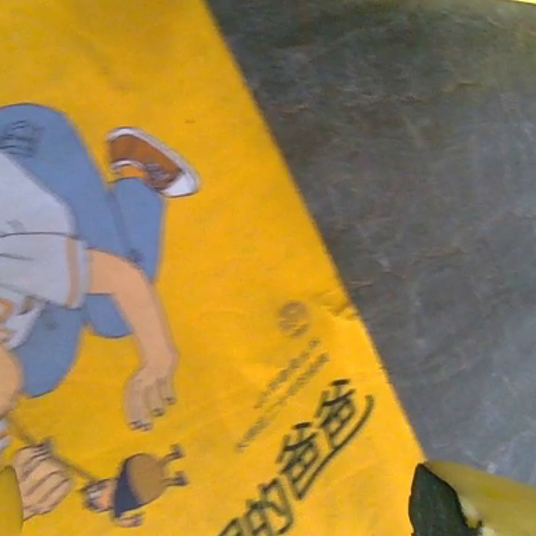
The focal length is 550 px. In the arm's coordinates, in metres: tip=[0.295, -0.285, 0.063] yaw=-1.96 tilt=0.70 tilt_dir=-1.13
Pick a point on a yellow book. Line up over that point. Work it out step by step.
Yellow book: at (50, 264)
Spot straight below the gripper: (133, 448)
Error right in the picture ≈ -0.019 m
Error up in the picture ≈ 0.042 m
Picture right, in the arm's axes = (cos(yaw), sin(yaw)) = (cos(-1.96), sin(-1.96)) = (-0.379, -0.925)
Picture up, in the arm's axes = (-sin(yaw), cos(yaw)) = (0.925, -0.379)
Move = error right × picture right + error up × picture up = -0.019 × (-0.379, -0.925) + 0.042 × (0.925, -0.379) = (0.046, 0.002) m
Target = tip + move = (0.295, -0.285) + (0.046, 0.002) = (0.341, -0.283) m
Distance to move = √(0.046² + 0.002²) = 0.046 m
Lined up already (within 0.02 m)? 0.046 ≥ 0.02, so no
